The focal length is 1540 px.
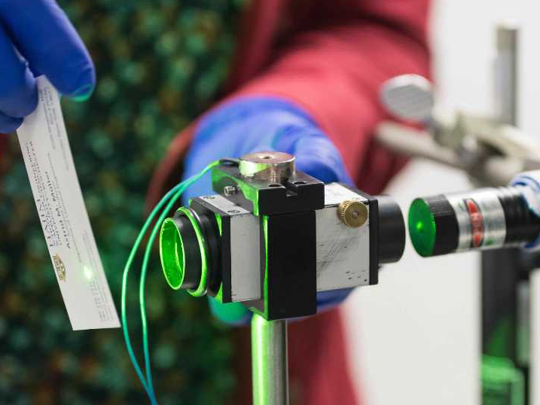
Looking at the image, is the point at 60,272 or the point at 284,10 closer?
the point at 60,272

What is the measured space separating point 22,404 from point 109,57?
29cm

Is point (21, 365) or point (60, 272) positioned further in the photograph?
point (21, 365)

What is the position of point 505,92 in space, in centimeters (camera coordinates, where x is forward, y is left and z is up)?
(106, -16, 8)

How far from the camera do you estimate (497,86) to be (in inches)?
41.7

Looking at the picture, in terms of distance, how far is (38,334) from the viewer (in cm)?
124

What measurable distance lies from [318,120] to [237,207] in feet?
1.12

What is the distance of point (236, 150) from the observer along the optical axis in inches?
40.8

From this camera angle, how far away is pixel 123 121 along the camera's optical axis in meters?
1.23

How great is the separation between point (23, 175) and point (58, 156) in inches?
14.8

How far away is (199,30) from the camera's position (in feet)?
4.03

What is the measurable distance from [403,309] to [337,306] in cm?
115

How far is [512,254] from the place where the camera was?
1035 mm

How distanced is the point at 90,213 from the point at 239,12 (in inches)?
8.0

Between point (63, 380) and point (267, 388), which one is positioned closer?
point (267, 388)

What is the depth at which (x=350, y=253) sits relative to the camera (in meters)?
0.79

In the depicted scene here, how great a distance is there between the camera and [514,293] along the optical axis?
1.04 meters

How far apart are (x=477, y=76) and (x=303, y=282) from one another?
5.44ft

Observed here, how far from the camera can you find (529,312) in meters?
1.05

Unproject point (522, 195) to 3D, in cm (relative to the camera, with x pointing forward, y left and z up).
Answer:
(88, -15, 0)

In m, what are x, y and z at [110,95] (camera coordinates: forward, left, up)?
(1.23, 0.13, 0.08)
